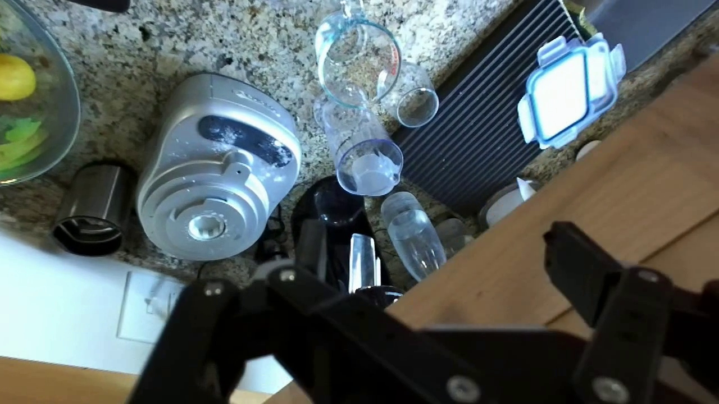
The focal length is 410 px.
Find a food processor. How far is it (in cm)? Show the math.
Pixel: (219, 168)
Endpoints: (179, 259), (254, 87)
Size in pixels = sqrt((254 - 179)^2 + (259 - 87)^2) = 188 px
True size ≈ 27.9 cm
Distance from the camera = focal length * true size / size in pixels = 410 * 27.9 / 188 = 60.8 cm
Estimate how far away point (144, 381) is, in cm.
7.9
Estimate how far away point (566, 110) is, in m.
0.803
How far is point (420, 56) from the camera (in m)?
0.693
